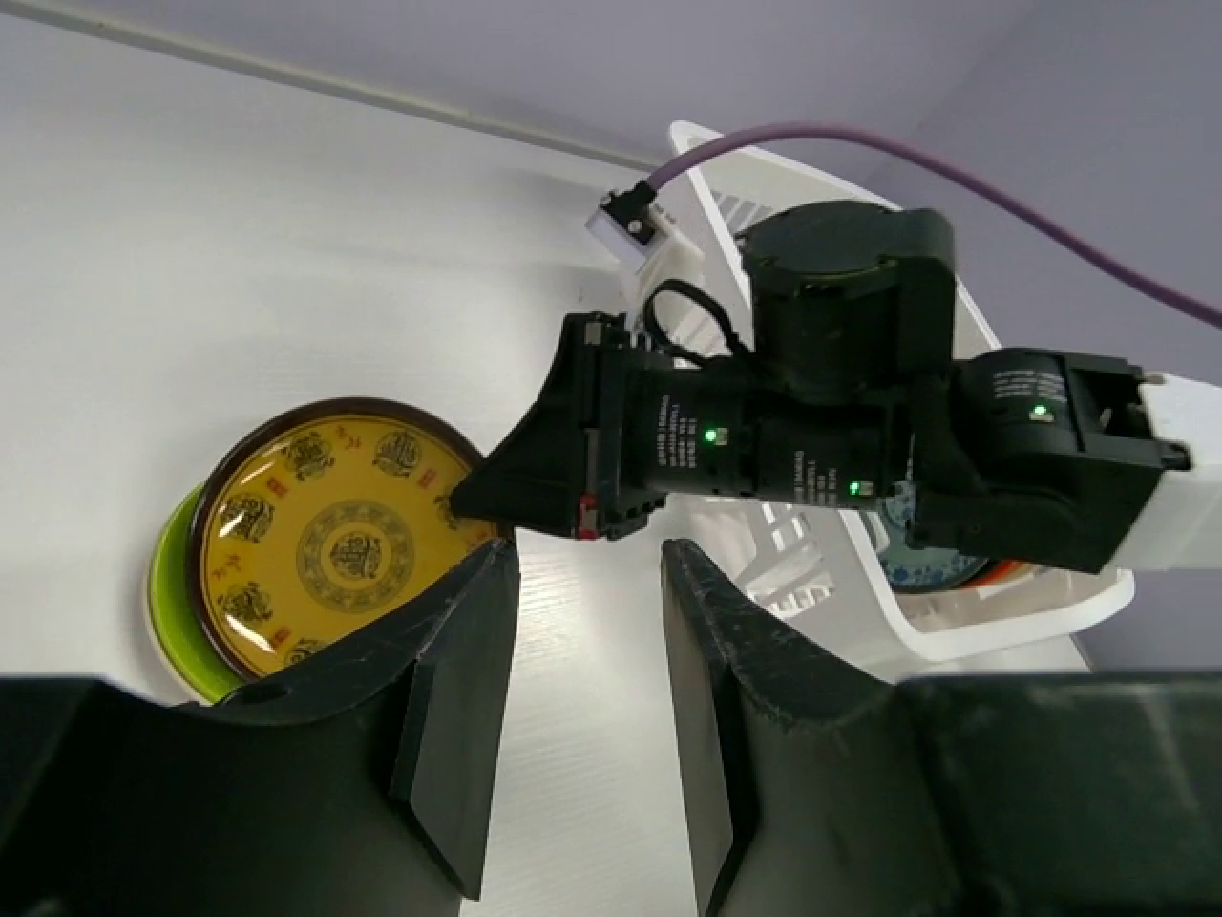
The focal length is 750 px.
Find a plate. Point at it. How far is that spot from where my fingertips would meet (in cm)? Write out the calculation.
Where the fingertips would meet: pixel (587, 551), depth ≈ 14.9 cm
Plate: pixel (325, 524), depth ≈ 35.8 cm
Forward = object depth - fingertip depth = 35.8 - 14.9 = 20.9 cm
Right of the fingertips ≈ -13.4 cm
Down from the fingertips ≈ 1.0 cm
Straight-line distance = √(forward² + right² + down²) = √(20.9² + (-13.4)² + 1.0²) = 24.8 cm
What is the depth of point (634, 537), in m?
0.517
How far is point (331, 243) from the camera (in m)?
0.515
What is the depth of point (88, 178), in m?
0.445
